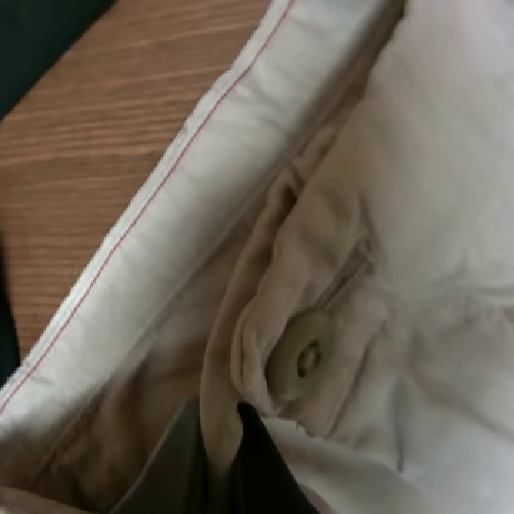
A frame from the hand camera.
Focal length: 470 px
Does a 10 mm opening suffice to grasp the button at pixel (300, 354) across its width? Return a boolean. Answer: false
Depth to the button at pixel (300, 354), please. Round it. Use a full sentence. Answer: From where the picture was taken, the button at pixel (300, 354) is about 18 cm away.
